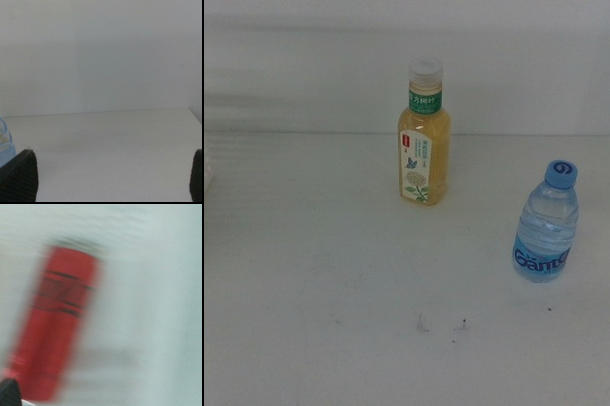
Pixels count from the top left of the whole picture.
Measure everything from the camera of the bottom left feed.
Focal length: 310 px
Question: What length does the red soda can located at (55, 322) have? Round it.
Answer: 5 inches

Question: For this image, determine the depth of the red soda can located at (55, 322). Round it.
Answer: 11 inches

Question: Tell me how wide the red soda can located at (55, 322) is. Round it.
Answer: 2 inches

